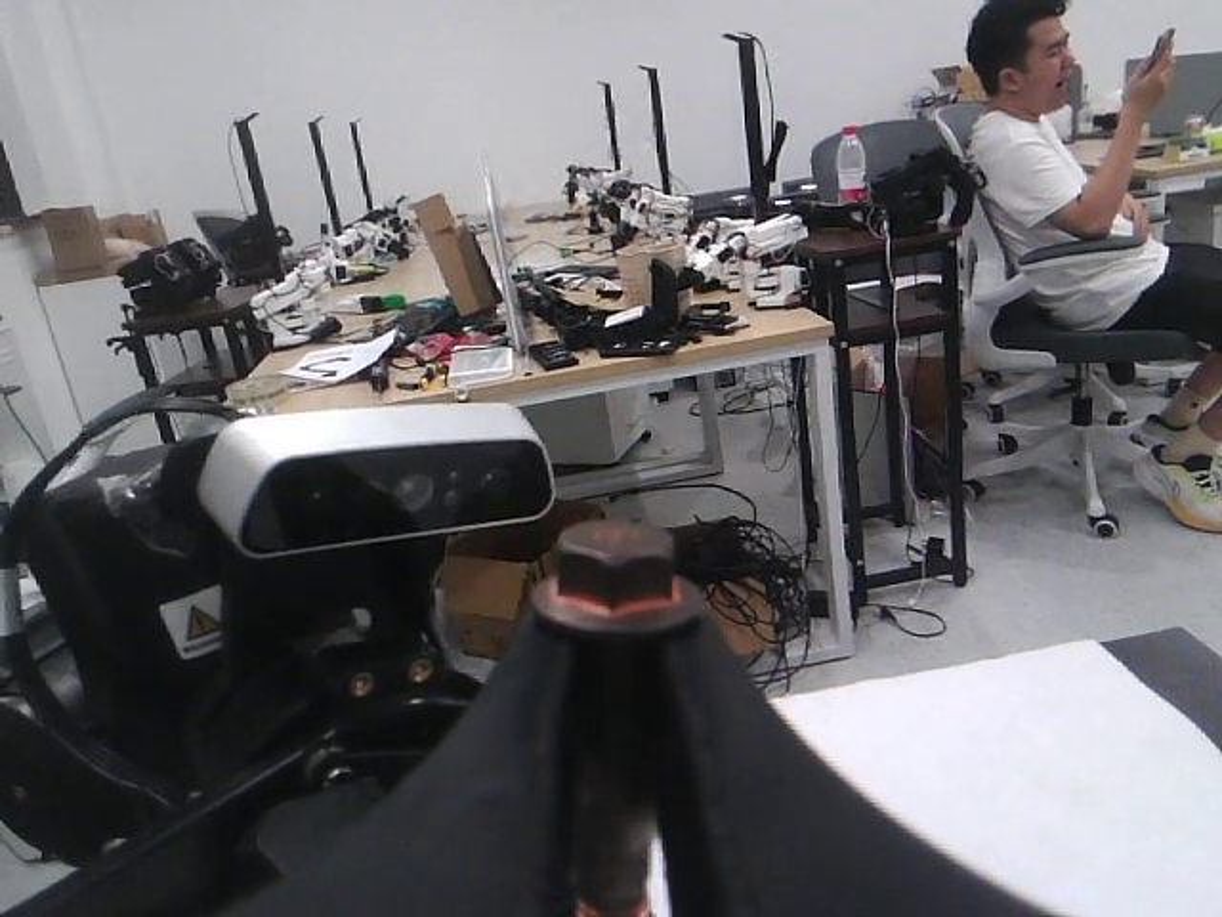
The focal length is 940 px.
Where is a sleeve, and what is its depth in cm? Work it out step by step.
Location: (1033, 182)
Opposite edges: (993, 144), (1057, 209)
Size in the image = sqrt((1057 - 993)^2 + (209 - 144)^2) = 91 px
Physical size: about 20.6 cm
Depth = focal length * physical size / size in the image = 940 * 20.6 / 91 = 212.8 cm
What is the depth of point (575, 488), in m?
3.023
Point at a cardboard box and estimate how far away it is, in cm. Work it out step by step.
Location: (461, 258)
Opposite edges: (433, 198), (482, 309)
Size in the image = sqrt((482 - 433)^2 + (309 - 198)^2) = 121 px
Physical size: about 27.1 cm
Depth = focal length * physical size / size in the image = 940 * 27.1 / 121 = 210.5 cm
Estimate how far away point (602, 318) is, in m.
1.941
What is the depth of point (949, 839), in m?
0.589
